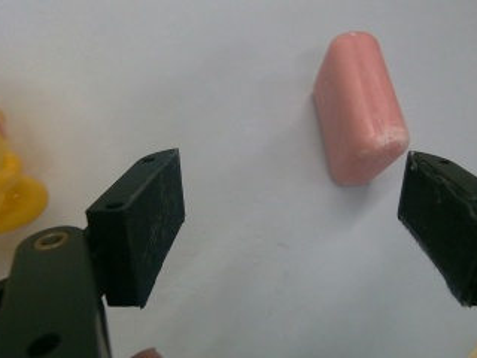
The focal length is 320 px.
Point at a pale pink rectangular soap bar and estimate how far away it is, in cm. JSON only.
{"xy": [362, 123], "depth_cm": 16.1}
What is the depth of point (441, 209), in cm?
8.7
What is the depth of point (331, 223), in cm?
19.4
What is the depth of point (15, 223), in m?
0.17
